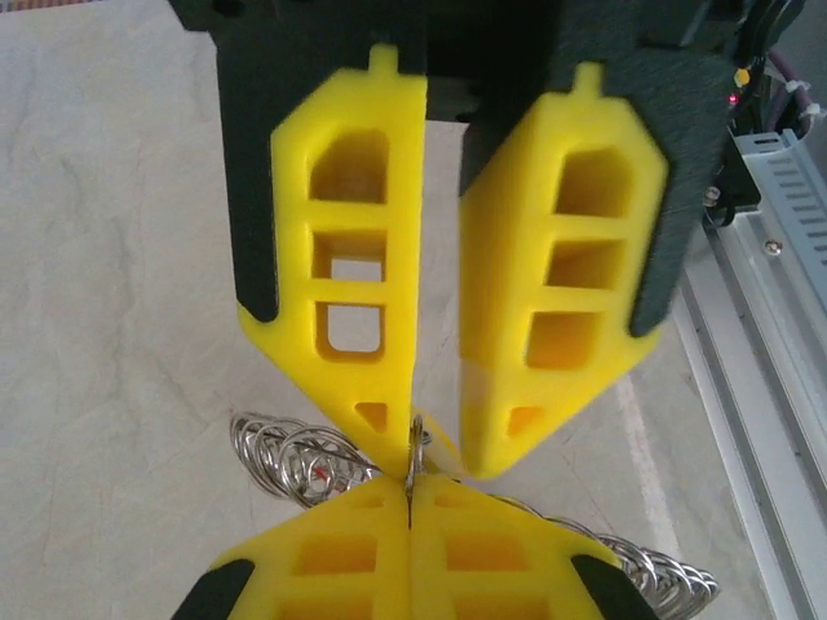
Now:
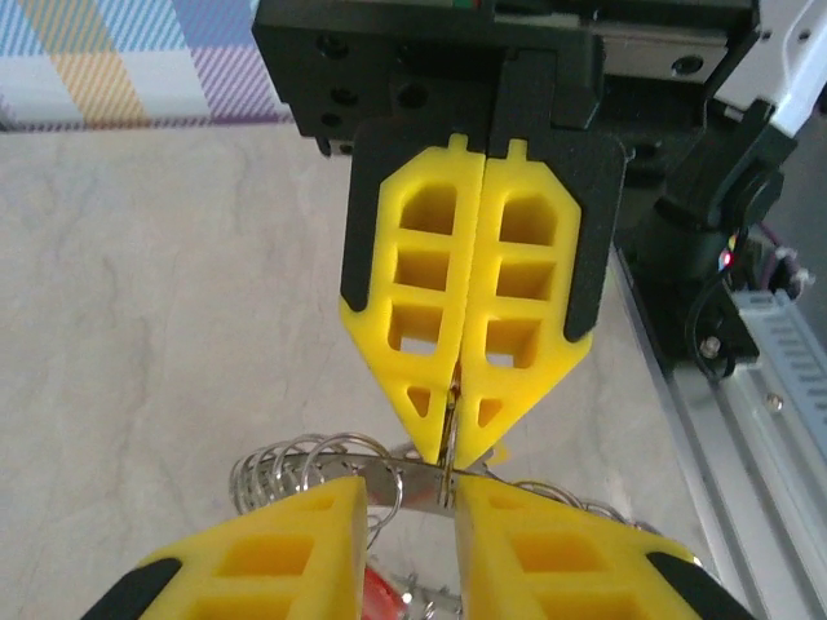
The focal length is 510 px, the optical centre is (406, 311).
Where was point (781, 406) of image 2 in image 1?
[779, 252]
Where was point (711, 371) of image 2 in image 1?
[710, 220]
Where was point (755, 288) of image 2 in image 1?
[760, 130]
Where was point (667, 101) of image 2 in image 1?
moved
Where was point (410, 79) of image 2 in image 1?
moved
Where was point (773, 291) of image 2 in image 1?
[780, 131]
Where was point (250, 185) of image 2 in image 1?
[206, 62]
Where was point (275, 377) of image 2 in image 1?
hidden
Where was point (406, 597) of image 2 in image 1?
hidden
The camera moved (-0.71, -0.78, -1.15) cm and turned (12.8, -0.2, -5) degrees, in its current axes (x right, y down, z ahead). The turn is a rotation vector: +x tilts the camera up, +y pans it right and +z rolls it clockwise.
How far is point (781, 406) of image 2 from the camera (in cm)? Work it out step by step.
In image 1: (779, 252)
Lens distortion: small
With the camera's turn undone = (779, 252) rotated by (-12.8, 0.2, 5) degrees = (783, 399)
Parallax in y = 399 - 406 = -7 px, too small to triangulate
Estimated depth: about 33.5 cm
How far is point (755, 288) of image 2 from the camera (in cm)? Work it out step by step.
In image 1: (760, 130)
Lens distortion: small
With the camera's turn undone = (760, 130) rotated by (-12.8, 0.2, 5) degrees = (756, 280)
Parallax in y = 280 - 288 = -8 px, too small to triangulate
Estimated depth: about 41.2 cm
